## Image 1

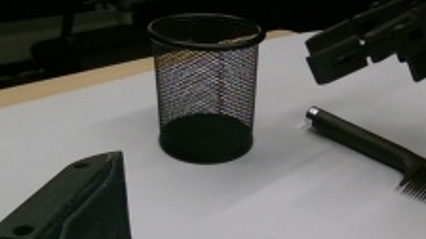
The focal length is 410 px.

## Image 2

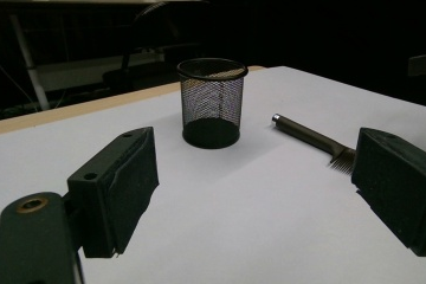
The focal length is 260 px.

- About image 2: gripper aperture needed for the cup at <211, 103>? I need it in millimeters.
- Around 77 millimeters.
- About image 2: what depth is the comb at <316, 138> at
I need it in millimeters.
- Around 359 millimeters.
